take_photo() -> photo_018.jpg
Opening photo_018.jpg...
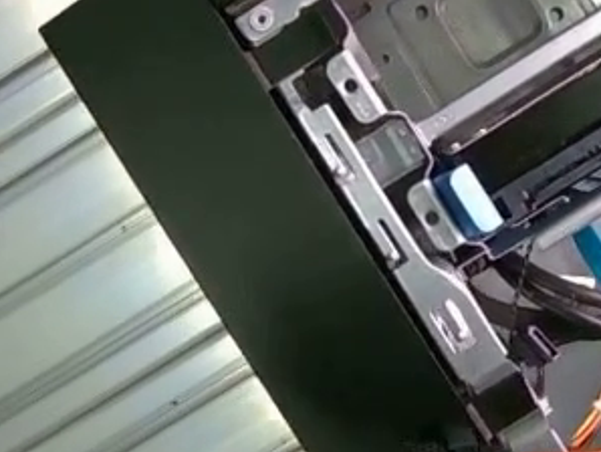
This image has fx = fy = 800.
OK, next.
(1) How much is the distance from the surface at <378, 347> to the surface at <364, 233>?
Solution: 25 mm
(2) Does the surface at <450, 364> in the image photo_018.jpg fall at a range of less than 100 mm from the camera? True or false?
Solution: False
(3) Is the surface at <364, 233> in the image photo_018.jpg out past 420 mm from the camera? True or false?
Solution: False
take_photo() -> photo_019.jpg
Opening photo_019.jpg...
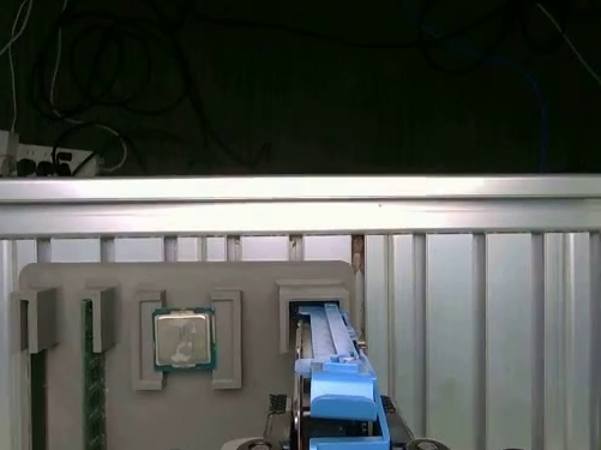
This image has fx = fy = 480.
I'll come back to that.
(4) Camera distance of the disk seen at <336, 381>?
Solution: 138 mm
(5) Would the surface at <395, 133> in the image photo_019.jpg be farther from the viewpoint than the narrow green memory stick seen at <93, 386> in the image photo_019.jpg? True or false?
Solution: True
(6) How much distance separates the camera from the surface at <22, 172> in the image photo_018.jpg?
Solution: 370 mm
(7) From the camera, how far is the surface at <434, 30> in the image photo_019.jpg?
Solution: 1136 mm
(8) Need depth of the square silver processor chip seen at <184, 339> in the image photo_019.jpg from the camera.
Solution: 281 mm
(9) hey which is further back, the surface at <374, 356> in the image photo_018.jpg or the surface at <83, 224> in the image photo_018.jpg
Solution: The surface at <83, 224> in the image photo_018.jpg
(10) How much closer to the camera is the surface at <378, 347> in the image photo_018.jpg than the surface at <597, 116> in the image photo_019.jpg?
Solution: 976 mm
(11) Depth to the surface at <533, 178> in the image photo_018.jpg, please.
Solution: 185 mm
